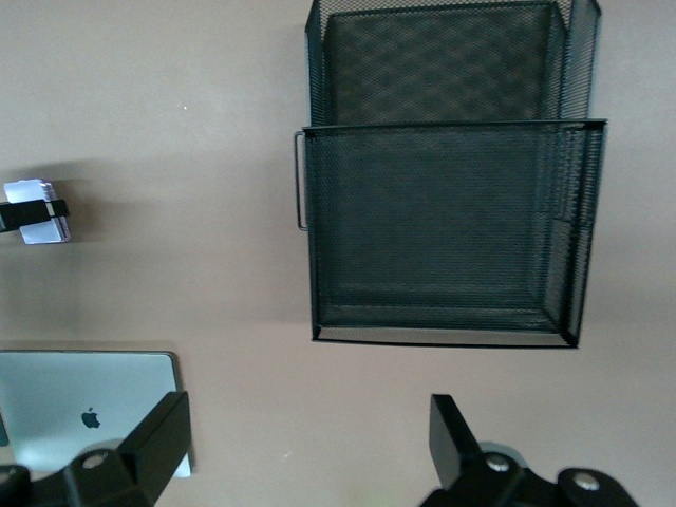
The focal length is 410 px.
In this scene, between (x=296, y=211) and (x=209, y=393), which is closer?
(x=296, y=211)

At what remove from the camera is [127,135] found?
0.527 meters

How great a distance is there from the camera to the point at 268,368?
22.97 inches

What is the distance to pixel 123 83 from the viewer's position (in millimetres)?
512

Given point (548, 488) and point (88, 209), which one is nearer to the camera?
point (548, 488)

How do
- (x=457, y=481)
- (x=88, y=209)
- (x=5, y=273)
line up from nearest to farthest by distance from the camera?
(x=457, y=481) < (x=88, y=209) < (x=5, y=273)

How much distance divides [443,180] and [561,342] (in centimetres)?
22.0

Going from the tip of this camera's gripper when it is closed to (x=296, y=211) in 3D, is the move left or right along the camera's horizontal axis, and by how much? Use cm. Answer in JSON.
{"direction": "left", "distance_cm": 4.6}

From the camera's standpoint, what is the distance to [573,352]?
52.3 cm

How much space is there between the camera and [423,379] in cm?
55.8

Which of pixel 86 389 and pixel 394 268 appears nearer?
pixel 394 268

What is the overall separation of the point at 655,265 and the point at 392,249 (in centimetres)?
31.4

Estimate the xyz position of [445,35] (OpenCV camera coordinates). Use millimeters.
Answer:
(116, -245, 452)

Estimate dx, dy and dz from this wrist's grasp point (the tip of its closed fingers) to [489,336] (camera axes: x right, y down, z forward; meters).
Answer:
(0.155, 0.019, 0.231)

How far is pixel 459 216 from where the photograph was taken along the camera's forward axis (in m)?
0.495

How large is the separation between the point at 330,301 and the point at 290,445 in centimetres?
25.6

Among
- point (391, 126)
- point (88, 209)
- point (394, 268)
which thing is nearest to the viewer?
point (391, 126)

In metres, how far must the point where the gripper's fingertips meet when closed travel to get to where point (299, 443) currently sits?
0.497

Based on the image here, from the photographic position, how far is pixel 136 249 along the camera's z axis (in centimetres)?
56.5

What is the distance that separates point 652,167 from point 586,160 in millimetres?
182

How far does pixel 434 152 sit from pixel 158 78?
35.2cm

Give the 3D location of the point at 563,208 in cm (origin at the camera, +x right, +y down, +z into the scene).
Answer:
(21.7, -4.5, 39.5)

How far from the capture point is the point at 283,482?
62.8cm

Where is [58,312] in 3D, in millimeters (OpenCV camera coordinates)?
(-421, 85, 604)

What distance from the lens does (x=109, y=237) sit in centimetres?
56.6

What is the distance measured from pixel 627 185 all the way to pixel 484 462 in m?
0.486

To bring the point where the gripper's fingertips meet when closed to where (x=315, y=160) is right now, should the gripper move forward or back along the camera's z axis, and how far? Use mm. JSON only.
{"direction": "forward", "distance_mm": 212}
